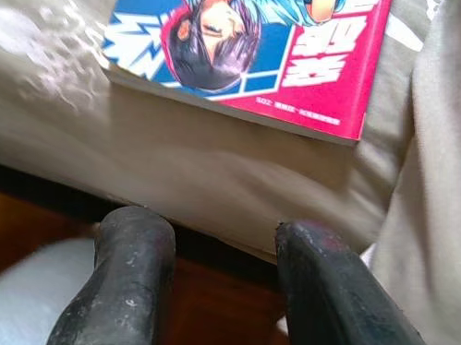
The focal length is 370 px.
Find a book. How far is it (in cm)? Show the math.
Position in the image: (286, 62)
Endpoints: (113, 11), (374, 70)
Size in the image = sqrt((374 - 113)^2 + (70 - 11)^2) = 268 px
Real size: about 15.5 cm
Depth = focal length * real size / size in the image = 370 * 15.5 / 268 = 21.4 cm
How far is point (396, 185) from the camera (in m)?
0.208
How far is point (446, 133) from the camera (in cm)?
19.0
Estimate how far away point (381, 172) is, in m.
0.221
